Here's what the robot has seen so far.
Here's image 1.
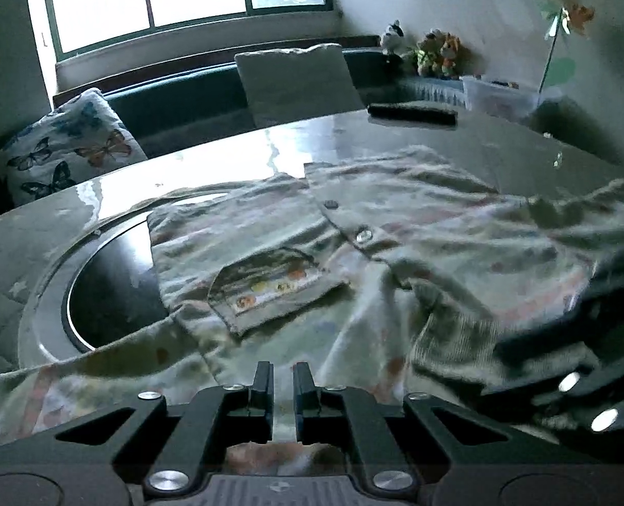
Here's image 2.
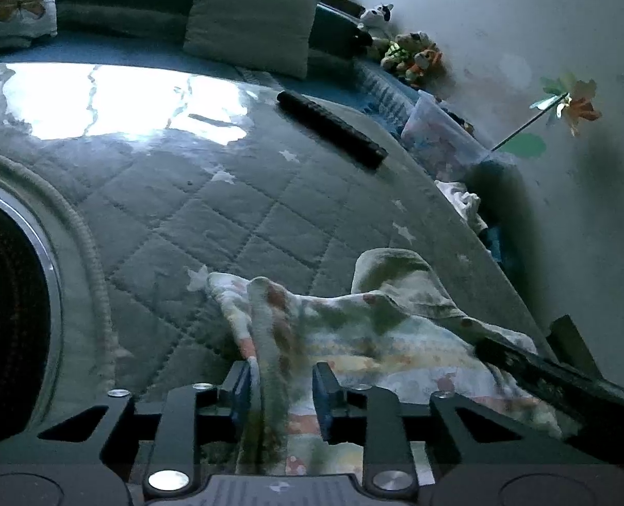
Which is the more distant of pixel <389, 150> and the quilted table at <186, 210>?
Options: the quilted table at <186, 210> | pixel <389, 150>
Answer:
pixel <389, 150>
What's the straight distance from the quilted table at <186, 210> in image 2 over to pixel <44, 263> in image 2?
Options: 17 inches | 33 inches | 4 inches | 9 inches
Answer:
4 inches
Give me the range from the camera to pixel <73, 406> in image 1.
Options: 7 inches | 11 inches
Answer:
7 inches
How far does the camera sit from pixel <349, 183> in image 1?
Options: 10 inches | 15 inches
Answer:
15 inches
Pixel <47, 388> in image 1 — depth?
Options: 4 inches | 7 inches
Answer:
7 inches
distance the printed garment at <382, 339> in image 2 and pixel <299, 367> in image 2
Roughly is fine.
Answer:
3 inches
